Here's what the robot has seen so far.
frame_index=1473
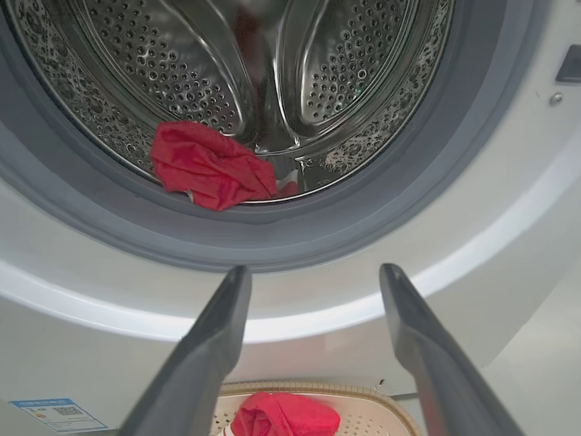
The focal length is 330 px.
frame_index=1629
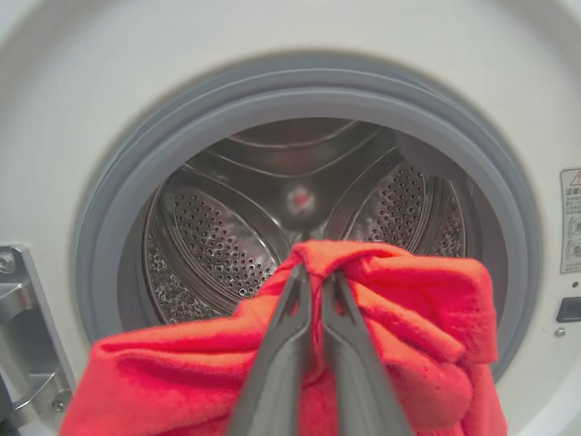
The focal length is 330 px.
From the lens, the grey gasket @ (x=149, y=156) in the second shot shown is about 16.7 centimeters away.
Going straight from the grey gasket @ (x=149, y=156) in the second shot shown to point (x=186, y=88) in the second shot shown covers 3.8 centimeters.
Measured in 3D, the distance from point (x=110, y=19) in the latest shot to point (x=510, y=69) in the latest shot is 18.7 centimeters.
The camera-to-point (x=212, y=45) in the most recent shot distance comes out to 15.2 centimeters.
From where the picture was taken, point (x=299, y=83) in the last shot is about 15.7 centimeters away.
